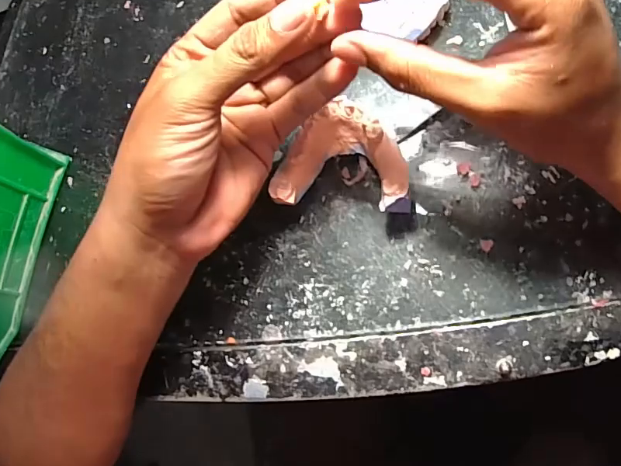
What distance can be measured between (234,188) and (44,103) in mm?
267

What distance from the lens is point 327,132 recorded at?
0.261m

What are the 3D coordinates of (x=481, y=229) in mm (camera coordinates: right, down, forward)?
(91, -1, 245)

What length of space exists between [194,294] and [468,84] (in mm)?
203

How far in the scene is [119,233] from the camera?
204mm

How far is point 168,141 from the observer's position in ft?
0.622

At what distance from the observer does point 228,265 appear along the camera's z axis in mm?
284

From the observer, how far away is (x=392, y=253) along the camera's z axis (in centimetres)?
25.7

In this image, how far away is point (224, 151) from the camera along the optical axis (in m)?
0.225

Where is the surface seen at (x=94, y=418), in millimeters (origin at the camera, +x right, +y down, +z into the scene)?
(-127, 104, 239)

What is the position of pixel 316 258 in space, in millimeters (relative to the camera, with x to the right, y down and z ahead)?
(3, 14, 269)

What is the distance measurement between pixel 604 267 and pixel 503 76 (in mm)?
136

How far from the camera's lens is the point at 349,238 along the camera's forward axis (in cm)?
26.6

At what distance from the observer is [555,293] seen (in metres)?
0.228

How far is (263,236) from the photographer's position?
283 mm

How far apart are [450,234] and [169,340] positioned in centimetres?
18.3
